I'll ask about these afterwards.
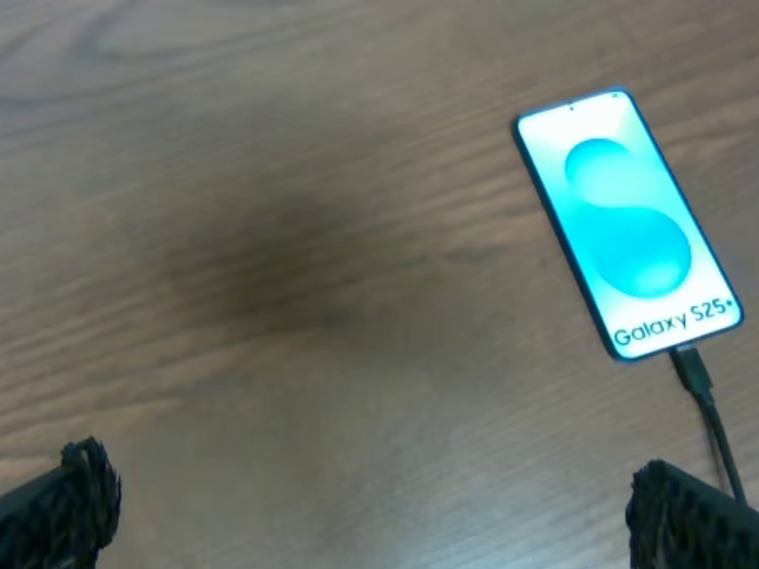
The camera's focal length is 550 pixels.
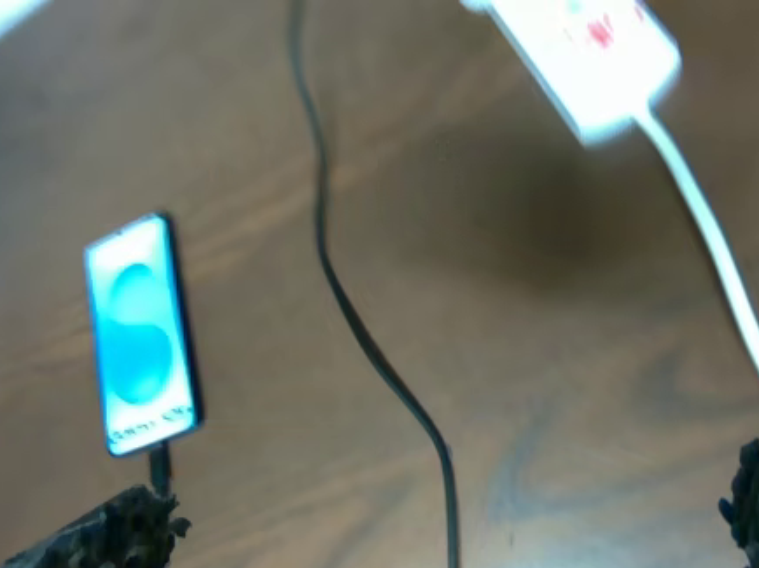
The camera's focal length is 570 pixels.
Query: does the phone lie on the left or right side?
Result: left
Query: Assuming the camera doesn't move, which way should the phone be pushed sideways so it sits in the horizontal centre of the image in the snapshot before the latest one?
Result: left
